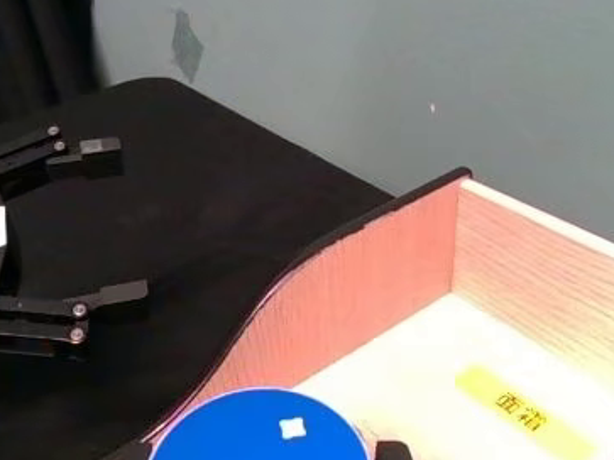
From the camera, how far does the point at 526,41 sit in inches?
14.50

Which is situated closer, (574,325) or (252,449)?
(252,449)

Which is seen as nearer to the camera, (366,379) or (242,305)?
(366,379)

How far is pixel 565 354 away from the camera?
244mm

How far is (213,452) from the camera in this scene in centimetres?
13.7

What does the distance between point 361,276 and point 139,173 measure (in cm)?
36.5

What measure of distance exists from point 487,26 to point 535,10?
0.101ft

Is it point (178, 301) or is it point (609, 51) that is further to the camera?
point (178, 301)

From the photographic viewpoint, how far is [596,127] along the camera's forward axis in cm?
35.6

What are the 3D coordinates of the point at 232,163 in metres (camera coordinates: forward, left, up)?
(0.564, 0.064, 0.056)

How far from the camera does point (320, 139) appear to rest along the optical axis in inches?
21.93

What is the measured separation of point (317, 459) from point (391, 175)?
0.378 m

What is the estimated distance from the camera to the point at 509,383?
24.2 centimetres

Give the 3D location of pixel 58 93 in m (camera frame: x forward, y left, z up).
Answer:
(0.864, 0.331, 0.182)

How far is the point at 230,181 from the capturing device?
0.540m

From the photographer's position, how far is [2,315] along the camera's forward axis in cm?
23.5

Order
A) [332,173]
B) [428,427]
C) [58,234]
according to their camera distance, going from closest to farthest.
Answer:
[428,427] → [58,234] → [332,173]

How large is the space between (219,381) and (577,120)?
0.245 meters

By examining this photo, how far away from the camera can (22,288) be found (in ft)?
1.450

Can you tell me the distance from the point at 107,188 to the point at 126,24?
321 millimetres

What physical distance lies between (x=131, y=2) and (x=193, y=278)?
445 millimetres

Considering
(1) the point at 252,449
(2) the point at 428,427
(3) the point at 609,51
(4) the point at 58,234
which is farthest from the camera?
(4) the point at 58,234

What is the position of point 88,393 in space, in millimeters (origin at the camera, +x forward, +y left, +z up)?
(358, 122, -91)
